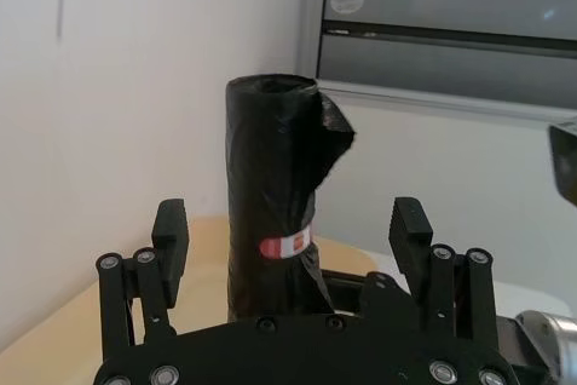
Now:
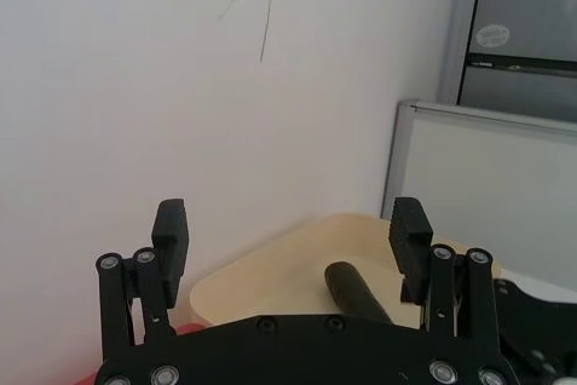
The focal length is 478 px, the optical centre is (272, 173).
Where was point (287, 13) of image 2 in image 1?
out of view
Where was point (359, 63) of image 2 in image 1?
[203, 36]
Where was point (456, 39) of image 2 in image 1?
[311, 4]
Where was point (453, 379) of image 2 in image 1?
on the gripper
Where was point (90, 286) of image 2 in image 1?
out of view
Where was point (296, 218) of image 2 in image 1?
[143, 229]
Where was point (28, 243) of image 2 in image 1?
out of view
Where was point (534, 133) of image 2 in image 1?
[395, 105]
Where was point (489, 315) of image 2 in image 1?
on the gripper
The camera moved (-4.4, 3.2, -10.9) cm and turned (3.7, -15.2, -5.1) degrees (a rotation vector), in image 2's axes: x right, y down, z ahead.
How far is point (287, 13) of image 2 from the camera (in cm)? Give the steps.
Same point in image 1: out of view, so can't triangulate
Estimated depth ≈ 55.8 cm
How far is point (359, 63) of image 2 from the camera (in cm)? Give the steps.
Same point in image 1: (203, 36)
Lens distortion: small
Corrected for the turn = (203, 36) rotated by (-3.7, 15.2, 5.1) degrees = (341, 69)
Disparity in x = 341 - 359 = -18 px
Pixels from centre = 341 - 272 = 69 px
Depth = (focal length * move right - pixels from centre * move ahead) / disparity = (478 * (-4.4) - 69 * (-10.9)) / (-18) = (-2103.2 - (-752.1)) / (-18) = -1351.1 / (-18) = 75.1 cm
